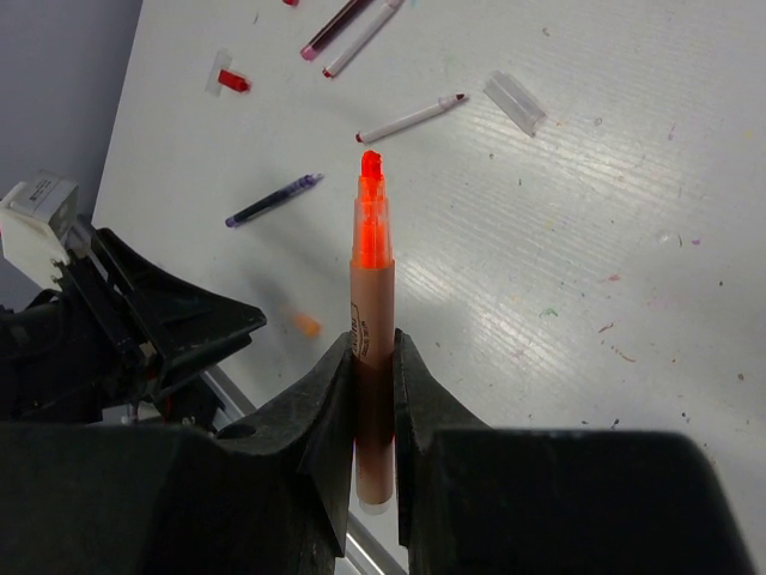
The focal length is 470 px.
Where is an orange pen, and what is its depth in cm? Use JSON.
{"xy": [374, 254], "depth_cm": 10.9}
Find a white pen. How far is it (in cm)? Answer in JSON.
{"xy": [352, 48], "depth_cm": 35.3}
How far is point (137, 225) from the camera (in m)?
0.554
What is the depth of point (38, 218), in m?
0.288
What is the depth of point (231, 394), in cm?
44.8
